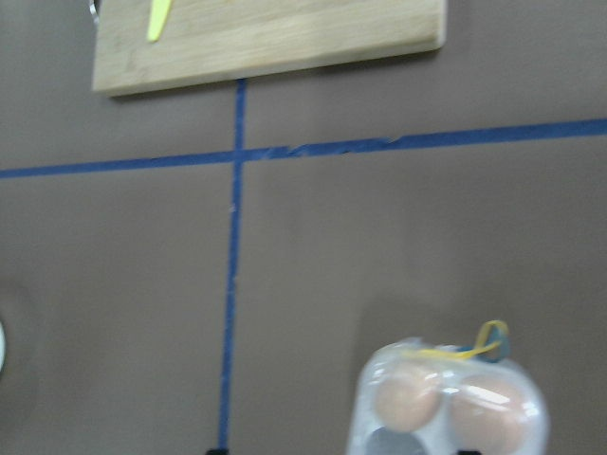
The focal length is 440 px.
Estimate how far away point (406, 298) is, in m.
0.313
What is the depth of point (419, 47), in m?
0.310
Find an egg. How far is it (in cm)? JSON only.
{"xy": [408, 395], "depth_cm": 25.8}
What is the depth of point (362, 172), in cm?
33.1
